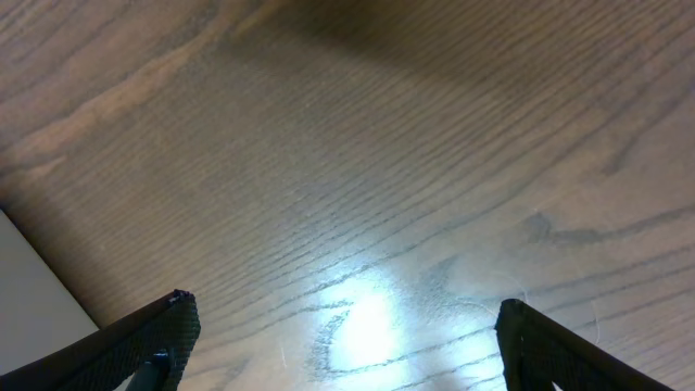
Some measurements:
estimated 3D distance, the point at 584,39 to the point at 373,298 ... 19.2 centimetres
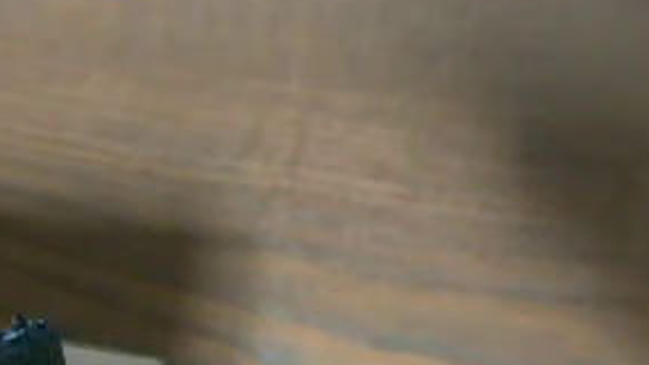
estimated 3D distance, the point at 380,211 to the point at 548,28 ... 11.4 centimetres
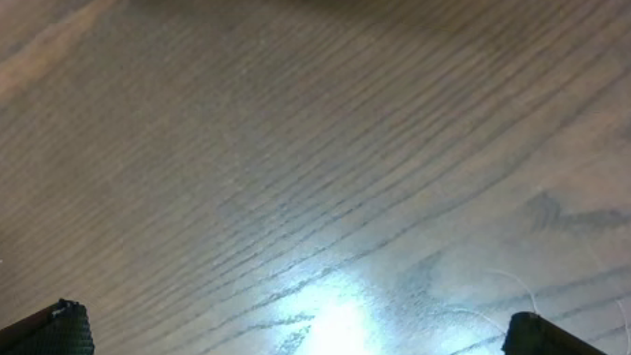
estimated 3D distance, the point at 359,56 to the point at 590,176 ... 12.0 centimetres
